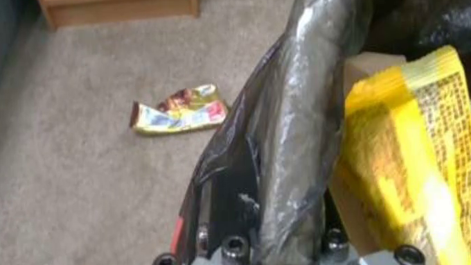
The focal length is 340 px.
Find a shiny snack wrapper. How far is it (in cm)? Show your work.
Location: (194, 109)
Edge pixels: (130, 121), (224, 102)
Size in pixels = √((224 - 130)² + (121 - 102)²) = 96 px
Actual size ≈ 18.8 cm
Depth = focal length × actual size / size in pixels = 340 × 18.8 / 96 = 66.6 cm
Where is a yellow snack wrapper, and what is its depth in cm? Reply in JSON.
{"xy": [411, 159], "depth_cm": 15.2}
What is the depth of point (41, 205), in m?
0.629
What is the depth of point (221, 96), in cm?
70.8
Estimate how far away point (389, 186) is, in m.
0.156
